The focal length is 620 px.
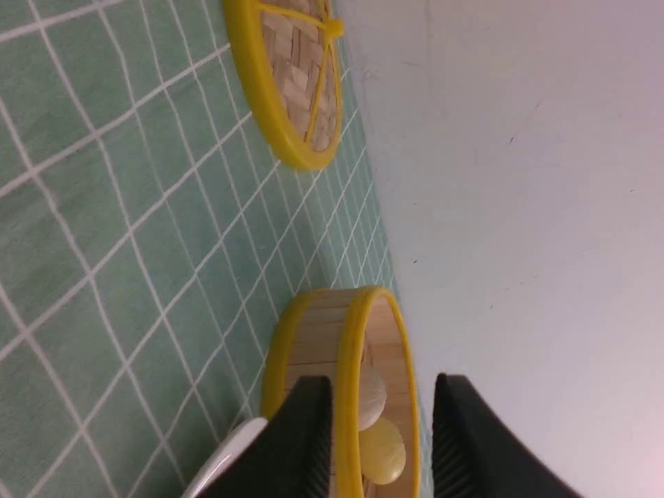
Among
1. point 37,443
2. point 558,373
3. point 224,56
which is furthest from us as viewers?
point 558,373

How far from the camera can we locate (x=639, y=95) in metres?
0.720

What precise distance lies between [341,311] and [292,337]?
0.043 metres

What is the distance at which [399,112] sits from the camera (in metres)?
0.795

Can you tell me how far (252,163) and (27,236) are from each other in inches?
8.83

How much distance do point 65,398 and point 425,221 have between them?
68.6cm

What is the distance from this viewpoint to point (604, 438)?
986mm

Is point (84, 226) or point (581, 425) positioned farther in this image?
point (581, 425)

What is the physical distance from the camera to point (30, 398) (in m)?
0.215

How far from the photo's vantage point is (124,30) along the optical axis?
0.293m

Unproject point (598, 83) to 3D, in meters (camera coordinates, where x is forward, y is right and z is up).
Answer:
(0.725, 0.313, 0.195)

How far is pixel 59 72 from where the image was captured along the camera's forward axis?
24.4 cm

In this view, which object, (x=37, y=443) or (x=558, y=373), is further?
(x=558, y=373)

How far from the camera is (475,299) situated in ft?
3.007

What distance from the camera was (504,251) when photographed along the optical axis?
86.6cm

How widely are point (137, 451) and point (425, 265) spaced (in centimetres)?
67.6

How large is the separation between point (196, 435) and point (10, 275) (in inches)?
5.76

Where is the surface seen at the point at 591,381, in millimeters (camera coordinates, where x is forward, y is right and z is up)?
(937, 395, -202)

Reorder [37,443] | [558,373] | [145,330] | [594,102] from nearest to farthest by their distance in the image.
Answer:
[37,443]
[145,330]
[594,102]
[558,373]

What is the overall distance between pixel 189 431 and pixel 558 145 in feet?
2.036

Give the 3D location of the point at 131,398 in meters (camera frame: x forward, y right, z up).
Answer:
(0.271, -0.085, -0.064)

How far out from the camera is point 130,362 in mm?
272

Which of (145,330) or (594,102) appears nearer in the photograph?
(145,330)
